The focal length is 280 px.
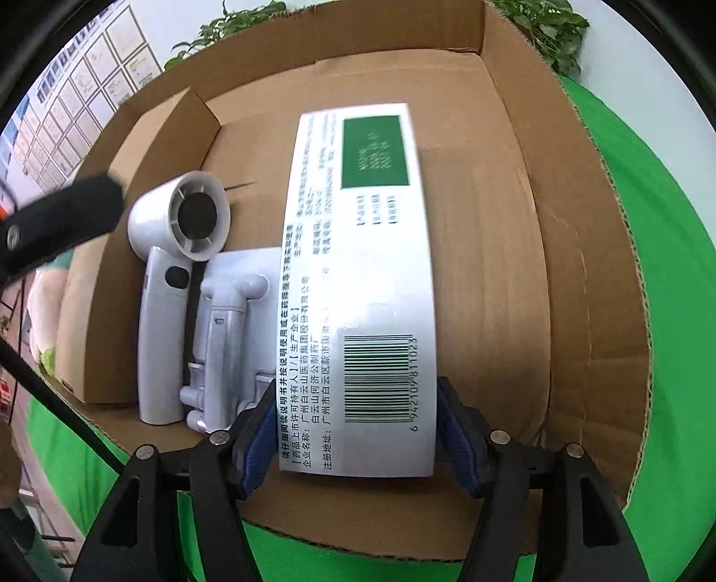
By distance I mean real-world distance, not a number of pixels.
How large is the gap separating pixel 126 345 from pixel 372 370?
169mm

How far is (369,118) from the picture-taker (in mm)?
113

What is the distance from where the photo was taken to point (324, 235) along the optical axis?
10.6 centimetres

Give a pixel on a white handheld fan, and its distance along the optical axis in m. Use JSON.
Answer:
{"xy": [179, 269], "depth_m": 0.144}

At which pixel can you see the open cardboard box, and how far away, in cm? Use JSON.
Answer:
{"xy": [506, 251], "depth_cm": 12.6}

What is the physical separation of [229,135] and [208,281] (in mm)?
155

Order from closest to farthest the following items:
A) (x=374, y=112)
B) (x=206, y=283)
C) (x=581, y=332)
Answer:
(x=581, y=332) < (x=374, y=112) < (x=206, y=283)

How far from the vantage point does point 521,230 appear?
0.413 ft

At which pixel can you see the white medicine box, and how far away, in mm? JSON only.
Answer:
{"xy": [358, 287], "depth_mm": 101}

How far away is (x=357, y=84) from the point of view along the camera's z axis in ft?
0.57

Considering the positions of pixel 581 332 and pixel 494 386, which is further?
pixel 494 386

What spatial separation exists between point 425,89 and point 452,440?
0.23m

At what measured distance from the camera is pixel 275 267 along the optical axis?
0.14 metres

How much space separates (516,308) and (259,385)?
5.46 inches

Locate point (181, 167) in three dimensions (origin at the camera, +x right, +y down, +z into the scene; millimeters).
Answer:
(-150, -121, 175)

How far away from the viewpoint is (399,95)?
0.532 feet

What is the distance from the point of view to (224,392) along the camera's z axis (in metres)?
0.13

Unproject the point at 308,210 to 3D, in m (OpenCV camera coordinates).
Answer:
(-0.021, -0.042, 0.109)

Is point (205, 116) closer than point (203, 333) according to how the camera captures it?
No

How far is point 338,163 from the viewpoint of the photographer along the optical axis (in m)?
0.11

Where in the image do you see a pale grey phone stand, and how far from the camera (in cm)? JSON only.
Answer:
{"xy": [228, 331], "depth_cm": 13.0}
